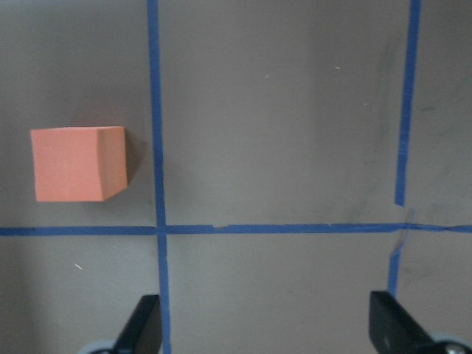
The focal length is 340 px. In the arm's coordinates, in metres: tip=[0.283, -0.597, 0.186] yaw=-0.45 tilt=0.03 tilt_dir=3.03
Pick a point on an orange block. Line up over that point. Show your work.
Orange block: at (79, 160)
Where the gripper would land: (256, 212)
Error right in the image ≈ -0.150 m
Error up in the image ≈ 0.062 m
Image right, in the arm's axes = (cos(yaw), sin(yaw)) = (cos(-0.45), sin(-0.45)) = (0.900, -0.435)
Image up, in the arm's axes = (-sin(yaw), cos(yaw)) = (0.435, 0.900)
Move = error right * image right + error up * image up = -0.150 * (0.900, -0.435) + 0.062 * (0.435, 0.900) = (-0.108, 0.121) m
Target = tip + move = (0.283, -0.597) + (-0.108, 0.121) = (0.175, -0.476) m
Distance to move = sqrt((-0.108)^2 + 0.121^2) = 0.162 m
Lined up already (within 0.02 m)? 0.162 >= 0.02, so no
